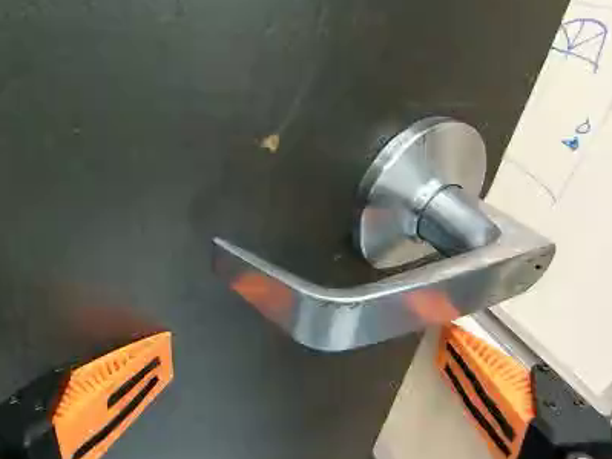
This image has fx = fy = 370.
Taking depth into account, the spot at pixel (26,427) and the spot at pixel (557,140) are 642mm apart.
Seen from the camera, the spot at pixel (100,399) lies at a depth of 124mm.
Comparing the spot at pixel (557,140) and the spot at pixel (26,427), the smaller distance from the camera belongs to the spot at pixel (26,427).
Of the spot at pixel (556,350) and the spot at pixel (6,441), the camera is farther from the spot at pixel (556,350).
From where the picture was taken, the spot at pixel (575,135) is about 509mm away.
